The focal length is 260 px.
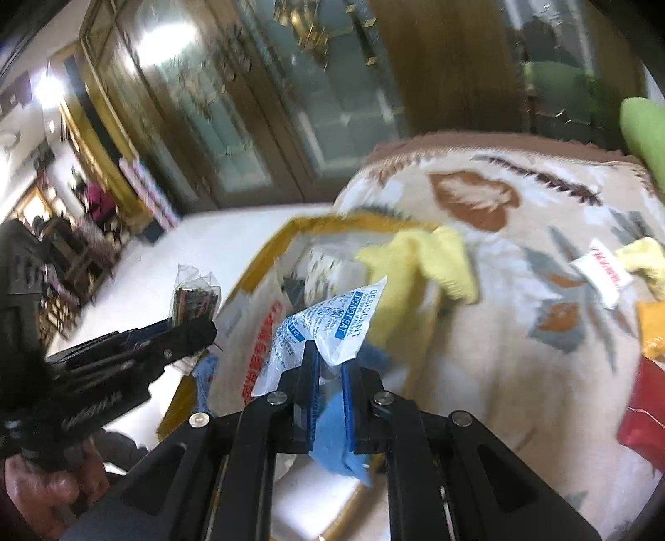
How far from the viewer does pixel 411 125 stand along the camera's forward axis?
769 mm

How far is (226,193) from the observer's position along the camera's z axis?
5.211 ft

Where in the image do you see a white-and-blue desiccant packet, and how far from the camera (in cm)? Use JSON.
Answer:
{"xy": [333, 320], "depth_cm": 12.1}

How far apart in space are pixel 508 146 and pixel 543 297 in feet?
1.090

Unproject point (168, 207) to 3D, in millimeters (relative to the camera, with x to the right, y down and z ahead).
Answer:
(-1488, -689, 1966)

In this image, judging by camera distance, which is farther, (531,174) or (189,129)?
(189,129)

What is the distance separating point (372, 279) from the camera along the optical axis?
189 mm

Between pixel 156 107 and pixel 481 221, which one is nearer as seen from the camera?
pixel 481 221

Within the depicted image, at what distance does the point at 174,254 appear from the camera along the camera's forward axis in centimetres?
166.7

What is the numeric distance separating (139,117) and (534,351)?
239.3 cm

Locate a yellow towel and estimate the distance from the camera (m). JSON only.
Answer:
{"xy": [420, 266], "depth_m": 0.189}

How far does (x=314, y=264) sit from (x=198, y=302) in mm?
103

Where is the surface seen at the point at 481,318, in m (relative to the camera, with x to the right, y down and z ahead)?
(0.126, 0.030, 0.184)

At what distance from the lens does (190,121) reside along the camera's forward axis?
3.838 ft

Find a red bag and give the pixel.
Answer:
[644, 415]

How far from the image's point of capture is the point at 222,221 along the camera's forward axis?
1.660 meters

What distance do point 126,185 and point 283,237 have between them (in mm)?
2495

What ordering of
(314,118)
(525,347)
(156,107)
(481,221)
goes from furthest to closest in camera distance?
(156,107)
(314,118)
(481,221)
(525,347)

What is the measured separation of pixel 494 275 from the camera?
0.203m

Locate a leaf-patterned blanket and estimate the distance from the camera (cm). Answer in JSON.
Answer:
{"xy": [519, 333], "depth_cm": 16.3}

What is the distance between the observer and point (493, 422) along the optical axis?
5.27 inches
